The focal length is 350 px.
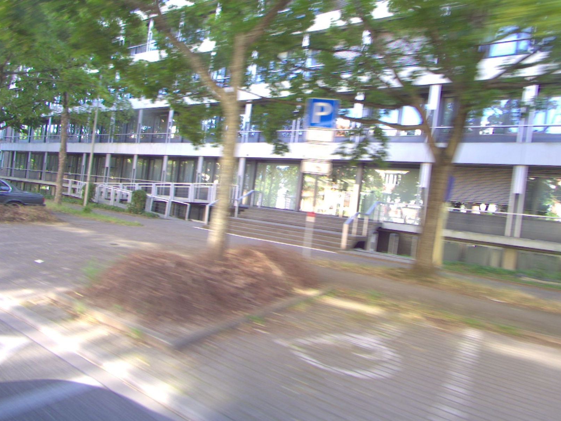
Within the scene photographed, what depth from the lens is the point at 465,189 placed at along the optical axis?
15.9 metres

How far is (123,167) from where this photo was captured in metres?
31.4

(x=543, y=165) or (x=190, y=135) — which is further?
(x=543, y=165)

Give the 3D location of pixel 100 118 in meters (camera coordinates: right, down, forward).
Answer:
(-10.05, -4.93, 19.96)

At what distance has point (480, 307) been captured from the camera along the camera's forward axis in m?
6.10

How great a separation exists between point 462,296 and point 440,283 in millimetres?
631

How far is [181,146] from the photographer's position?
25.4m

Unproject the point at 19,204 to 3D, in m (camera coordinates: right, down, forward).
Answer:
(-10.11, -0.22, 13.90)

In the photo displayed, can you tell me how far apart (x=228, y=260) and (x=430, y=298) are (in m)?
3.86

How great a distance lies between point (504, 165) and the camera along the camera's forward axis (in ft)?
46.7

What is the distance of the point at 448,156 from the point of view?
7.93 meters

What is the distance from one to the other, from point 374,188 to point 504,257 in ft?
23.0

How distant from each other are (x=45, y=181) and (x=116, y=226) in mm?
29069

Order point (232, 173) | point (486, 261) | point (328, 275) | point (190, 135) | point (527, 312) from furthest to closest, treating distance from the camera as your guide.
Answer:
1. point (486, 261)
2. point (190, 135)
3. point (328, 275)
4. point (527, 312)
5. point (232, 173)

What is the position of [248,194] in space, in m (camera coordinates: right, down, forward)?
(-1.82, -0.85, 19.96)

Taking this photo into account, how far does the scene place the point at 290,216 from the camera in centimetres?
1830

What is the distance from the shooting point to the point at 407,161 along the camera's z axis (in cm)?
1635

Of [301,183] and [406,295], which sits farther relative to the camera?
[301,183]

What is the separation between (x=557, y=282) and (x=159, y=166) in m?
28.4

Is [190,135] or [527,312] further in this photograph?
[190,135]

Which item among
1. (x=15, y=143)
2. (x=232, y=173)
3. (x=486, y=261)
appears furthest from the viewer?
(x=15, y=143)

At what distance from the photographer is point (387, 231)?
58.1 feet

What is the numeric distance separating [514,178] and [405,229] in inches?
191
